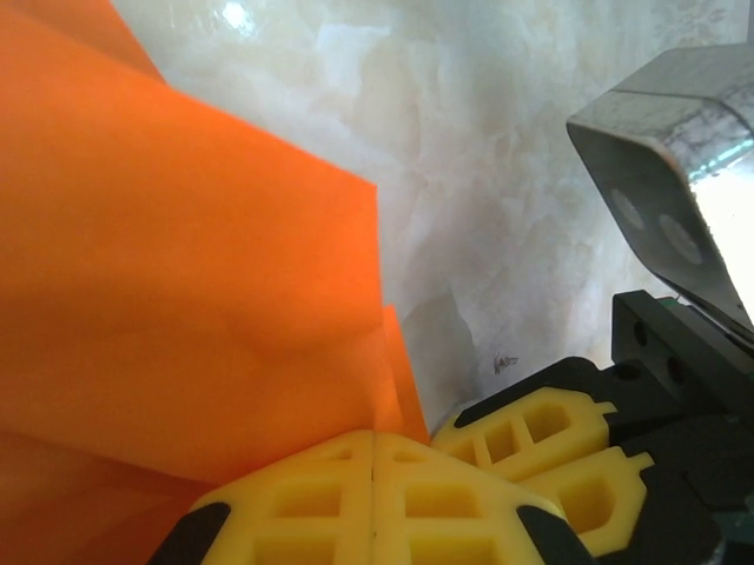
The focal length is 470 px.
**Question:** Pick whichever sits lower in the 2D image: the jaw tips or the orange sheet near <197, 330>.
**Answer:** the jaw tips

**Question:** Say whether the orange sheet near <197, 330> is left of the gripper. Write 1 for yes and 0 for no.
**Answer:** 1

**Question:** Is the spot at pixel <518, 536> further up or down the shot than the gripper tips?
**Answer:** down

